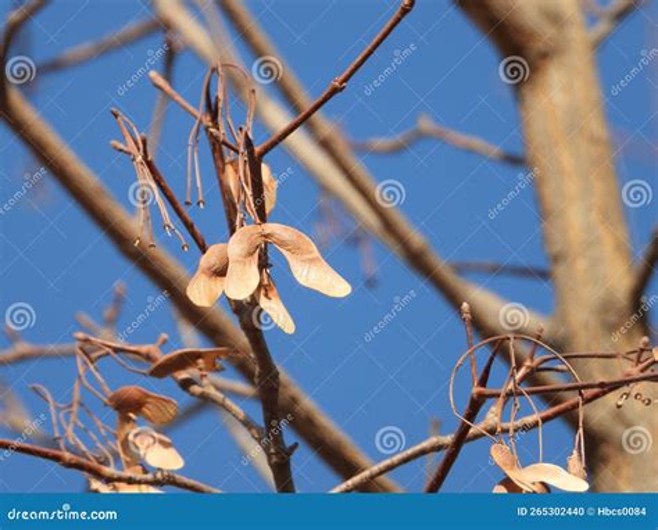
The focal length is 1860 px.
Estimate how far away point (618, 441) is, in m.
0.839
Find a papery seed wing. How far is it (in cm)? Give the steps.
Location: (307, 261)
Opposite edges: (267, 224), (344, 296)
Size in the image = √((344 - 267)² + (296 - 224)²) = 105 px
Actual size ≈ 3.5 cm
Distance from the camera = focal length · actual size / size in the image = 1860 · 3.5 / 105 = 62.0 cm
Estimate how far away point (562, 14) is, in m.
0.910
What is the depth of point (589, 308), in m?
0.868
